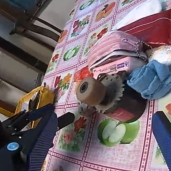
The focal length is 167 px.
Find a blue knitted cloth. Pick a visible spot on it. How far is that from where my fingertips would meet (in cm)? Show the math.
Where the fingertips would meet: at (104, 114), depth ≈ 12.9 cm
Blue knitted cloth: at (151, 80), depth ≈ 19.2 cm
Forward = object depth - fingertip depth = 19.2 - 12.9 = 6.3 cm
Right of the fingertips ≈ 5.7 cm
Down from the fingertips ≈ -2.3 cm
Distance = √(forward² + right² + down²) = √(6.3² + 5.7² + (-2.3)²) = 8.8 cm
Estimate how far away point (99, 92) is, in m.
0.197
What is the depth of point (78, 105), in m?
0.347
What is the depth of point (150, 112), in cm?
22.2
